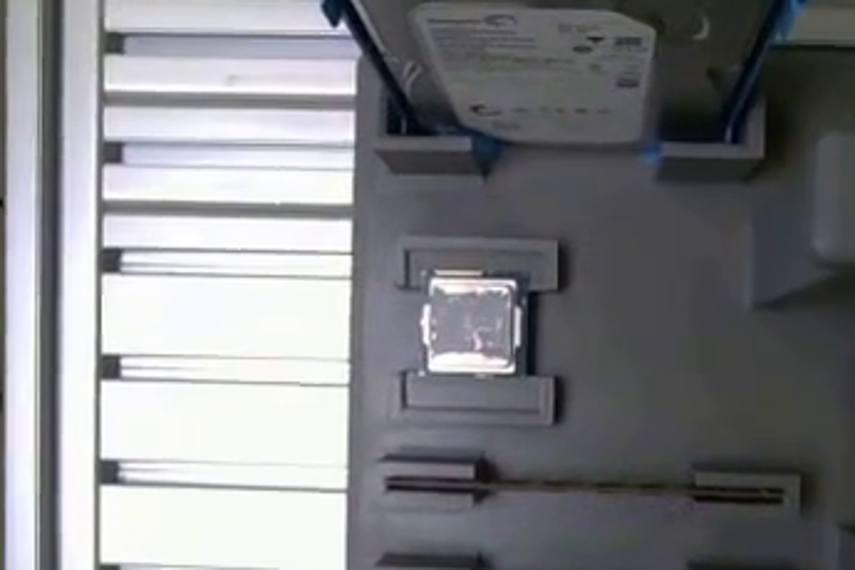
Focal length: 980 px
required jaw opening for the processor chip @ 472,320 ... 34mm.
